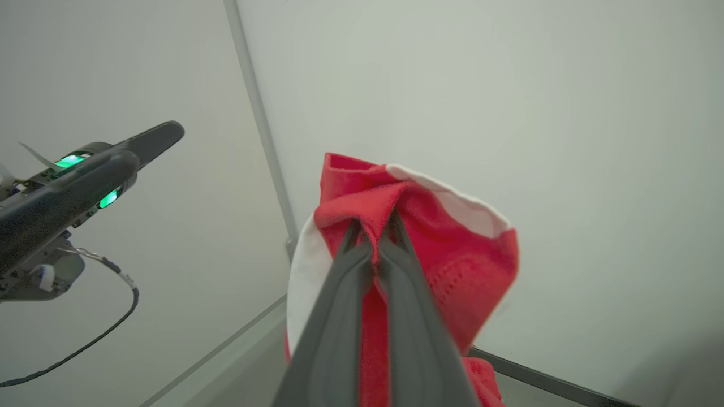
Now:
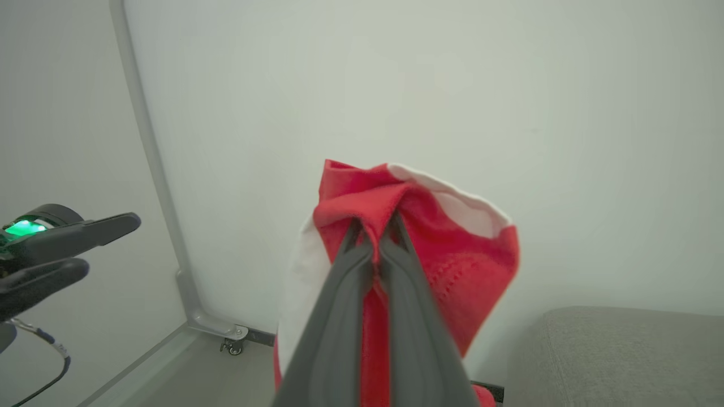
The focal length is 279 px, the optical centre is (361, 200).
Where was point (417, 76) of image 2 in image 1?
[587, 21]
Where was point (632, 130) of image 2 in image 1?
out of view
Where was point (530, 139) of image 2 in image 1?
out of view
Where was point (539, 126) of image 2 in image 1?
out of view
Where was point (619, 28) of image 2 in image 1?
out of view
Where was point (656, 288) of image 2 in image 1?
out of view
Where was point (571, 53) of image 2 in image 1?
out of view
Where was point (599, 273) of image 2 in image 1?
out of view
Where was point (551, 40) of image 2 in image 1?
out of view
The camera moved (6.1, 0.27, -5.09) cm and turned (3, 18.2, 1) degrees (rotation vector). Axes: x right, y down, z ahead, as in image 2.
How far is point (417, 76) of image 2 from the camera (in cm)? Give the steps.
In image 1: (587, 21)
Lens distortion: too large to triangulate
Depth: about 44.8 cm
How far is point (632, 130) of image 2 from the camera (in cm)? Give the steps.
In image 1: out of view, so can't triangulate
Depth: about 37.0 cm
